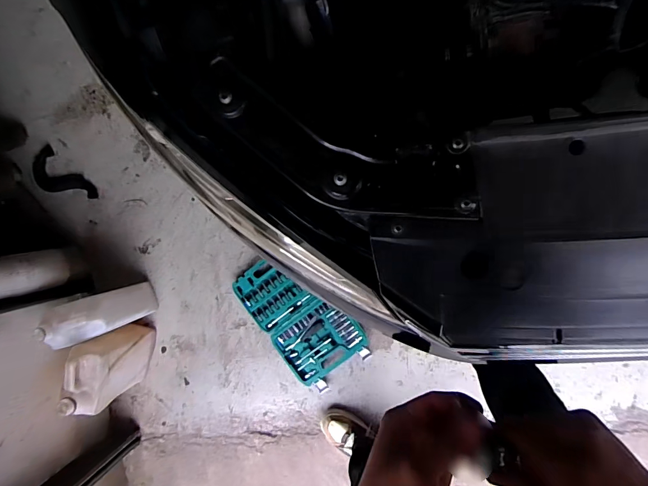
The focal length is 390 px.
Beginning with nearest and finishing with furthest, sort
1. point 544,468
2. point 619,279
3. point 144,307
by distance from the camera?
1. point 544,468
2. point 619,279
3. point 144,307

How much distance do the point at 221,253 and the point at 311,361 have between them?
43.8 centimetres

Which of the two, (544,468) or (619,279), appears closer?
(544,468)

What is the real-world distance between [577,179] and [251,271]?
95.7 cm

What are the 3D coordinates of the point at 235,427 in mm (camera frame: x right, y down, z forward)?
(-278, 587, 1242)

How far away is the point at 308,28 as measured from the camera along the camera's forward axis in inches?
22.71

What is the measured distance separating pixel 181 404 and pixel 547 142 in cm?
126.5

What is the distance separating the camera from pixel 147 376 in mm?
1263

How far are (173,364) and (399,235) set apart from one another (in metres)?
1.088

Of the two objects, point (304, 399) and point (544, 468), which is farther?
point (304, 399)

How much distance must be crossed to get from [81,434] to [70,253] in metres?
0.519

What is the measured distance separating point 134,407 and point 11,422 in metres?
0.345

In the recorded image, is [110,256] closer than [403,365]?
No

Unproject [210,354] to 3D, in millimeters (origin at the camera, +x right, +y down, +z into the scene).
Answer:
(-360, 354, 1245)

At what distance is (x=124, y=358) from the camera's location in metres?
1.112

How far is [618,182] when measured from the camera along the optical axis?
0.369m

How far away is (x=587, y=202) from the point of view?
0.380 m

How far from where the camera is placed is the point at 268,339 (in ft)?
3.975

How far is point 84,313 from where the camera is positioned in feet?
3.275

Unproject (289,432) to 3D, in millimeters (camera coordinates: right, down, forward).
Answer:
(-106, 591, 1214)

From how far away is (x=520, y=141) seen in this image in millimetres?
376

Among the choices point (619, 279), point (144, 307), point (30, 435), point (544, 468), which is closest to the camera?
point (544, 468)

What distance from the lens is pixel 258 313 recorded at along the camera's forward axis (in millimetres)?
1191
